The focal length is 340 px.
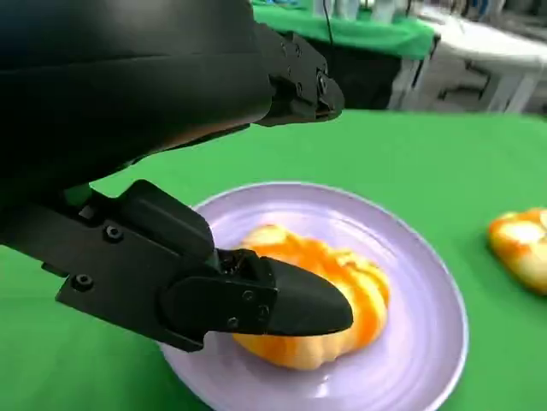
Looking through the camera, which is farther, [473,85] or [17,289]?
[473,85]

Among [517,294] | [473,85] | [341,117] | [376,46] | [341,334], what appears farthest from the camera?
[473,85]

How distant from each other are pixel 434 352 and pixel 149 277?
182mm

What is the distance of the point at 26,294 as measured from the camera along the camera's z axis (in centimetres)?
21.2

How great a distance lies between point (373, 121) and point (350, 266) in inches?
15.15

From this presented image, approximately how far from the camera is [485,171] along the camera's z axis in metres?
0.427

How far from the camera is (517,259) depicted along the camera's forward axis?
0.260 metres

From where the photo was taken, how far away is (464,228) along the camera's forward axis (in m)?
0.321

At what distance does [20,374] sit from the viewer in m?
0.173

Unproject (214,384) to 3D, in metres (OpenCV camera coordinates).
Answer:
(-0.033, 0.092, 0.174)

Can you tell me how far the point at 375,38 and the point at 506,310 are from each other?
27.63 inches

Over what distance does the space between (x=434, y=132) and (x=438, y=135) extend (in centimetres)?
1.2

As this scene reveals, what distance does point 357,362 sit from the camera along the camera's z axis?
19.4 centimetres

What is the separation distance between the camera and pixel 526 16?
2.287 metres

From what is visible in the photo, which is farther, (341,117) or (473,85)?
(473,85)

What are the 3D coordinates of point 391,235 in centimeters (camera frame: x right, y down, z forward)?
(9.1, 2.3, 27.0)

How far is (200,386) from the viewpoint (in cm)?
16.5

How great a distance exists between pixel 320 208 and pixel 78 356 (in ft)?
0.670

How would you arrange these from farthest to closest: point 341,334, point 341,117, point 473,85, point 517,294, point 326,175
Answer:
point 473,85 → point 341,117 → point 326,175 → point 517,294 → point 341,334

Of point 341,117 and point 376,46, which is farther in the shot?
point 376,46

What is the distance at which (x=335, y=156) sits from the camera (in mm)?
417

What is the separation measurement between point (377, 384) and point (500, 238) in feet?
0.568

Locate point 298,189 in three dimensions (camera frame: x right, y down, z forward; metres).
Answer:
(0.018, -0.015, 0.301)
